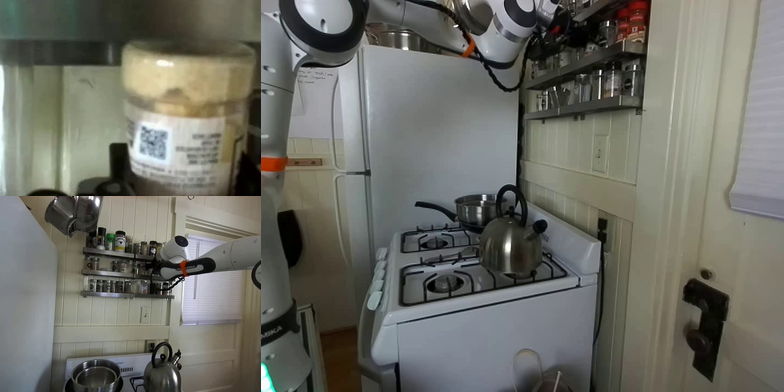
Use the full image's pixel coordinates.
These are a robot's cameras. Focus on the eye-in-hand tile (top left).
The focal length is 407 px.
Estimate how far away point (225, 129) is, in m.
0.123
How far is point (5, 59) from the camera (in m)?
0.129
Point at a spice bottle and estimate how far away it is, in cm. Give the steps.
Pixel: (188, 146)
Edge pixels: (128, 148), (241, 150)
Apparent size = sqrt((241 - 128)^2 + (150 - 148)^2) = 113 px
Actual size: about 3.6 cm
Depth = focal length * actual size / apparent size = 407 * 3.6 / 113 = 13.0 cm
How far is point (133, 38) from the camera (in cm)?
10.5
